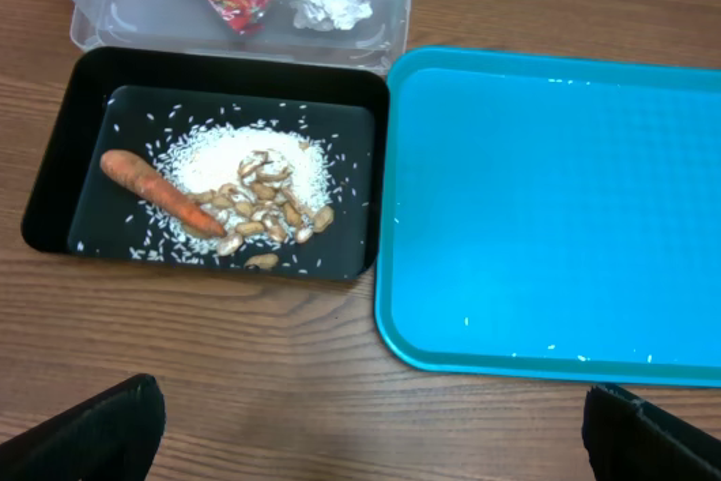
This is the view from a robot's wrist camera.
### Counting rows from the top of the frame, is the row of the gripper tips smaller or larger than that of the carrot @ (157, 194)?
Larger

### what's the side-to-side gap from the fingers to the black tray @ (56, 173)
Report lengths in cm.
25.4cm left

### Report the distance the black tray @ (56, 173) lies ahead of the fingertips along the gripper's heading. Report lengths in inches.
10.5in

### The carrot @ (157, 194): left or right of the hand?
Left

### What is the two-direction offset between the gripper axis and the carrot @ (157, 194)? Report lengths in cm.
17.7cm left and 5.0cm down

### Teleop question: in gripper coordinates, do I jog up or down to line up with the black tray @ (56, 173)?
Down

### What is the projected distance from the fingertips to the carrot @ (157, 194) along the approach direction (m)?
0.266m

